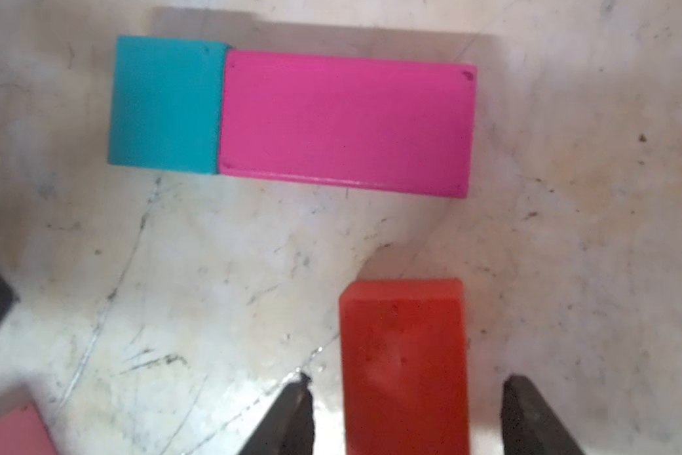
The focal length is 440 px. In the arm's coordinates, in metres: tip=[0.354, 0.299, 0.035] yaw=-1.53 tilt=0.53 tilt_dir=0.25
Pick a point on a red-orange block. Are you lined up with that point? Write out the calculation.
Red-orange block: pixel (404, 353)
Where the gripper would land: (406, 402)
Error right in the picture ≈ -0.001 m
Error up in the picture ≈ 0.011 m
Picture right, in the arm's axes = (cos(yaw), sin(yaw)) = (cos(-1.53), sin(-1.53)) = (0.041, -0.999)
Picture up, in the arm's axes = (-sin(yaw), cos(yaw)) = (0.999, 0.041)
Move = error right × picture right + error up × picture up = -0.001 × (0.041, -0.999) + 0.011 × (0.999, 0.041) = (0.011, 0.001) m
Goal = tip + move = (0.354, 0.299) + (0.011, 0.001) = (0.365, 0.300) m
Distance to move = √(0.011² + 0.001²) = 0.011 m
Lined up (within 0.02 m)? 0.011 < 0.02, so yes
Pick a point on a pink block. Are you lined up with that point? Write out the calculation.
Pink block: pixel (339, 120)
Where the gripper would land: (406, 402)
Error right in the picture ≈ -0.015 m
Error up in the picture ≈ 0.062 m
Picture right, in the arm's axes = (cos(yaw), sin(yaw)) = (cos(-1.53), sin(-1.53)) = (0.041, -0.999)
Picture up, in the arm's axes = (-sin(yaw), cos(yaw)) = (0.999, 0.041)
Move = error right × picture right + error up × picture up = -0.015 × (0.041, -0.999) + 0.062 × (0.999, 0.041) = (0.061, 0.018) m
Goal = tip + move = (0.354, 0.299) + (0.061, 0.018) = (0.415, 0.317) m
Distance to move = √(0.061² + 0.018²) = 0.064 m
Lined up (within 0.02 m)? 0.064 ≥ 0.02, so no
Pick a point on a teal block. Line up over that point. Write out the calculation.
Teal block: pixel (168, 75)
Where the gripper would land: (406, 402)
Error right in the picture ≈ -0.058 m
Error up in the picture ≈ 0.072 m
Picture right, in the arm's axes = (cos(yaw), sin(yaw)) = (cos(-1.53), sin(-1.53)) = (0.041, -0.999)
Picture up, in the arm's axes = (-sin(yaw), cos(yaw)) = (0.999, 0.041)
Move = error right × picture right + error up × picture up = -0.058 × (0.041, -0.999) + 0.072 × (0.999, 0.041) = (0.070, 0.061) m
Goal = tip + move = (0.354, 0.299) + (0.070, 0.061) = (0.424, 0.360) m
Distance to move = √(0.070² + 0.061²) = 0.093 m
Lined up before moving (within 0.02 m)? 0.093 ≥ 0.02, so no
